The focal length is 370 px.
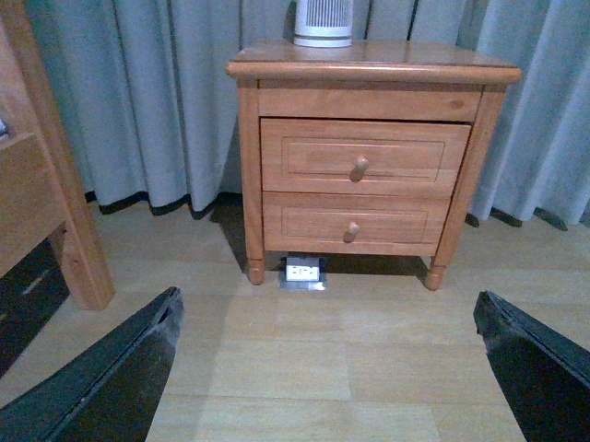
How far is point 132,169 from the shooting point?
1052 mm

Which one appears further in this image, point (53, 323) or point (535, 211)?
point (535, 211)

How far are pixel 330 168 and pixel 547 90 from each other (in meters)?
0.609

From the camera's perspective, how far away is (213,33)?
84.0cm

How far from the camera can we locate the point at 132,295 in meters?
0.846

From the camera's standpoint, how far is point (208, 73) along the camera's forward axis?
872 mm

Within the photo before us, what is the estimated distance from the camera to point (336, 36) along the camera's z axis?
0.690 metres

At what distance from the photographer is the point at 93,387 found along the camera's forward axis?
6.5 centimetres

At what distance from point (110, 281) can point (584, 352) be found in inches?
34.48

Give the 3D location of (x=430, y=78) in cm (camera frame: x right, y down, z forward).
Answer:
(21.7, -23.5, 58.2)

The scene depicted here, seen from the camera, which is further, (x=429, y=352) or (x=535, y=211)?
(x=535, y=211)

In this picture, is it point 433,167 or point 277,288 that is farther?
point 277,288

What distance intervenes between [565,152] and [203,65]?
37.21 inches

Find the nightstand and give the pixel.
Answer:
[433,57]

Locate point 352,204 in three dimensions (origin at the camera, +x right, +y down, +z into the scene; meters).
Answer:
(0.113, -0.042, 0.721)

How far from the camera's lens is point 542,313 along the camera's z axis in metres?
0.822

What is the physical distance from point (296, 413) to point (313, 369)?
0.092 metres

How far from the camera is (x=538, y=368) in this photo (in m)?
0.078
